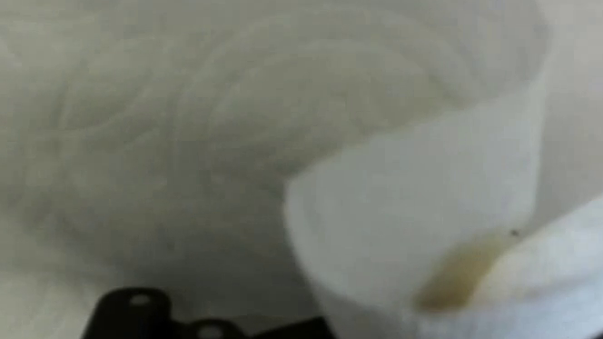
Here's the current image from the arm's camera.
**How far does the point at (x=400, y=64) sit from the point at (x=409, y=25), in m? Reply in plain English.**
Roughly 0.007m in a straight line.

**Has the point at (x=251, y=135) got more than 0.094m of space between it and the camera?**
Yep.

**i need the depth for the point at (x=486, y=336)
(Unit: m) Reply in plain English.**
Somewhere near 0.120m.

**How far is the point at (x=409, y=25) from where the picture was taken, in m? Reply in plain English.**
0.113m, roughly.

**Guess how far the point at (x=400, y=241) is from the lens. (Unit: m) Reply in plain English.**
Its depth is about 0.132m.

